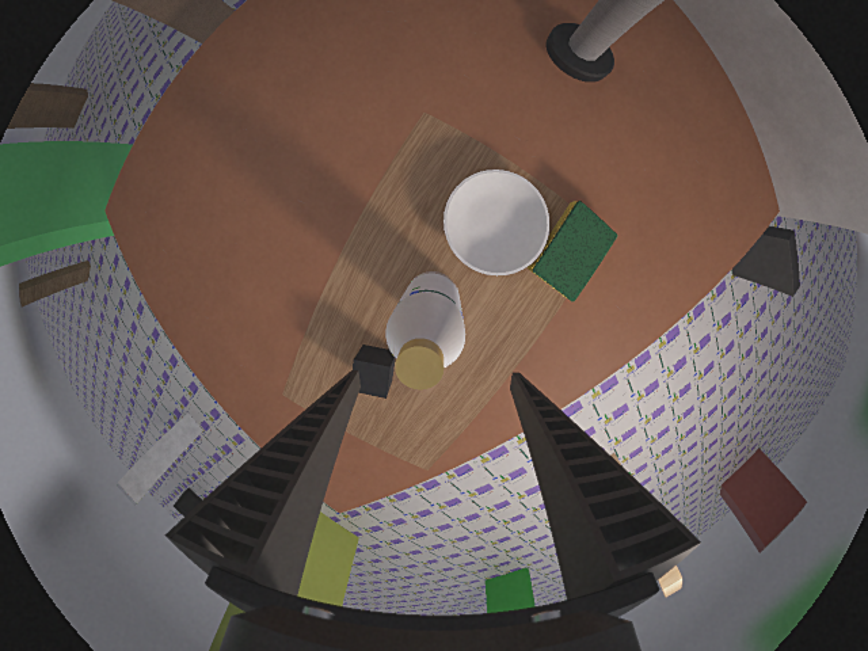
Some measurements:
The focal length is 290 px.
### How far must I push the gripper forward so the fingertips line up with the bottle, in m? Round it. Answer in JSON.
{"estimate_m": 0.07}

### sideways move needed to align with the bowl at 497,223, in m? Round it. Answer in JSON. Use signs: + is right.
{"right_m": 0.07}

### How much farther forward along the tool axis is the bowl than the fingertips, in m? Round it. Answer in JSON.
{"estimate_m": 0.21}

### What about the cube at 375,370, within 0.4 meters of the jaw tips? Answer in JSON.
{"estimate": true}

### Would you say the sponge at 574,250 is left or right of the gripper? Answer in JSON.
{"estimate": "right"}

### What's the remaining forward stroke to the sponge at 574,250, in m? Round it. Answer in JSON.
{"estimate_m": 0.19}

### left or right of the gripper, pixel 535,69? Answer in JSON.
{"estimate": "right"}

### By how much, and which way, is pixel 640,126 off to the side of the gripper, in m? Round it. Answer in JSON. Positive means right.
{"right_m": 0.27}

